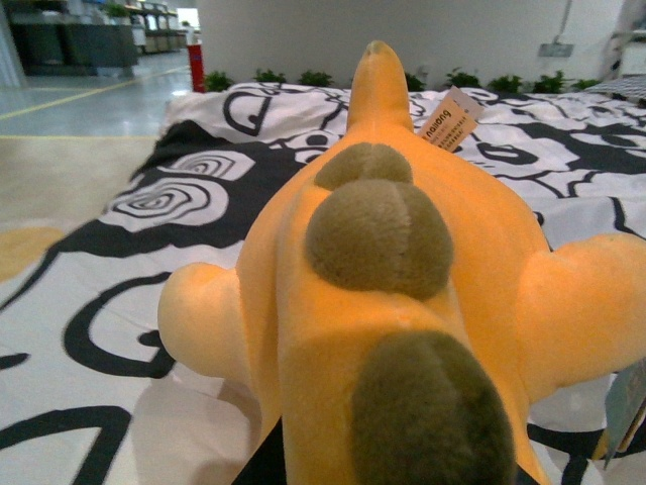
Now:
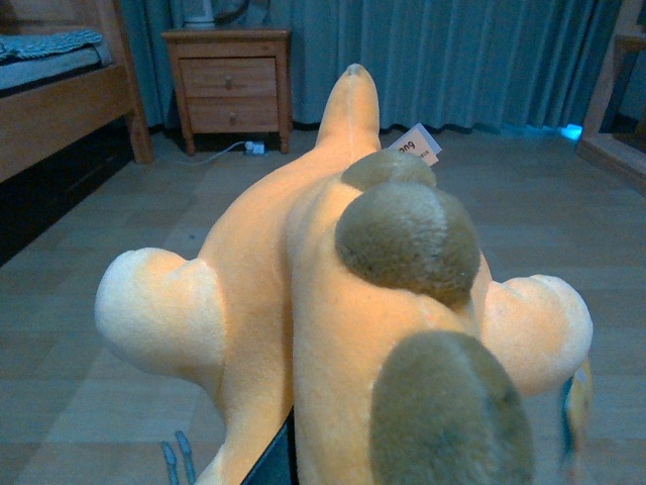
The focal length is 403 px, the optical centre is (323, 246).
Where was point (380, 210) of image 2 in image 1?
moved
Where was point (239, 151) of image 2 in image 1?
hidden
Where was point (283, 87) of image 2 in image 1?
hidden
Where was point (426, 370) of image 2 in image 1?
on the gripper
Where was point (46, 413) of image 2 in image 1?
out of view
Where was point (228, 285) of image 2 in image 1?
moved
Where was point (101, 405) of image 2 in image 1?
out of view
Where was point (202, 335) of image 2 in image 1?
moved
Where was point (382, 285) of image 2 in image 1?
moved
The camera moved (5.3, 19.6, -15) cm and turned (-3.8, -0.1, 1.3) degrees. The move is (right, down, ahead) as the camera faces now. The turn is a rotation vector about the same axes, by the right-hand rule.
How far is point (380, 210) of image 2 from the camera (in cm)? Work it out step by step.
Match in image 1: it moved, so can't triangulate
Estimated depth ≈ 6.5 cm
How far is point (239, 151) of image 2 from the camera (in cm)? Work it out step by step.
Match in image 1: hidden, so can't triangulate
Estimated depth ≈ 176.1 cm
